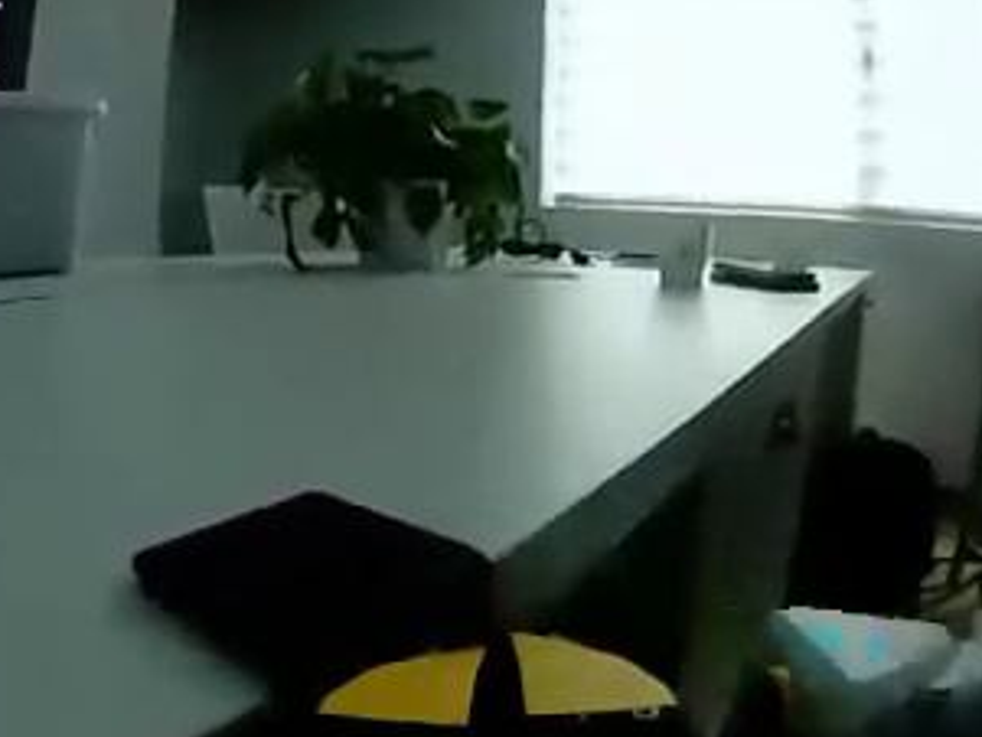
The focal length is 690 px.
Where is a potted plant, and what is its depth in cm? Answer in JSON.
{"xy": [399, 164], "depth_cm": 92.9}
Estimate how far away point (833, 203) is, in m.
2.141
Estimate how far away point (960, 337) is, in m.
1.825
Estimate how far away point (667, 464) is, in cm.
23.3
